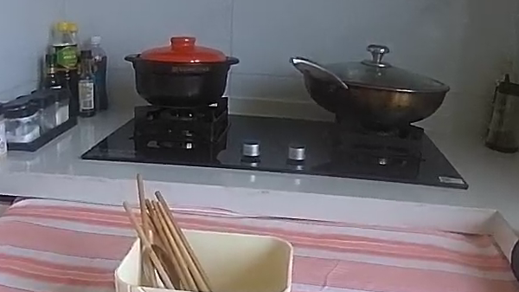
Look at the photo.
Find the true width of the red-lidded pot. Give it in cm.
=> I'd put it at 20.1 centimetres.
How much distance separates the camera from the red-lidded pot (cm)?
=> Looks like 106.3 centimetres.
